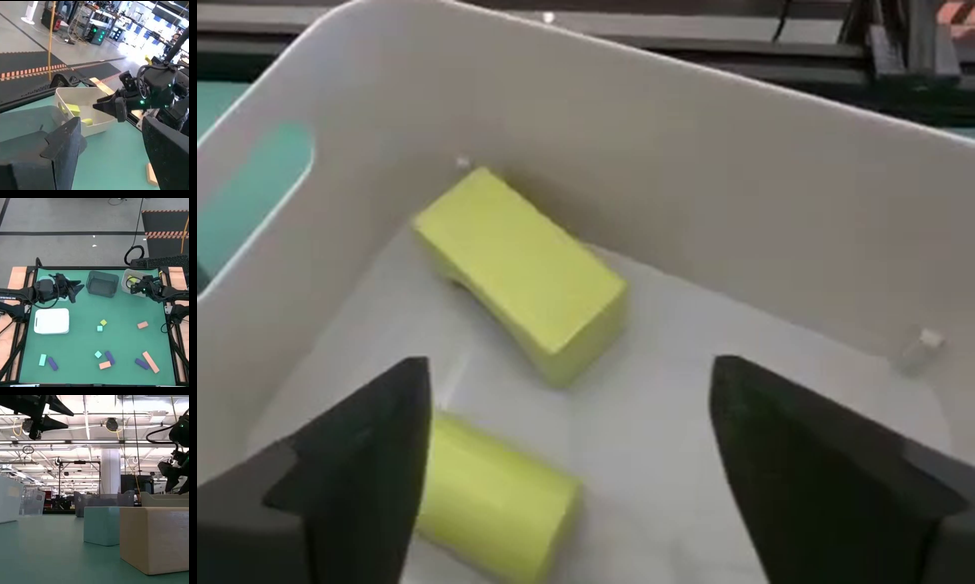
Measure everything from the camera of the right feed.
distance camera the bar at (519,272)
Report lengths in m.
0.175 m from the camera.
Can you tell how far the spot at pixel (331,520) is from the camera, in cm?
6.0 cm or so.
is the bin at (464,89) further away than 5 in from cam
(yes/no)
Yes
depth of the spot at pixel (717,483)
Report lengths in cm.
It's roughly 17.5 cm from the lens.
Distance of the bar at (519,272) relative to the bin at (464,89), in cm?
Best guess: 5.4 cm.
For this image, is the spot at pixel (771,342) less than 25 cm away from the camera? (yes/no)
Yes
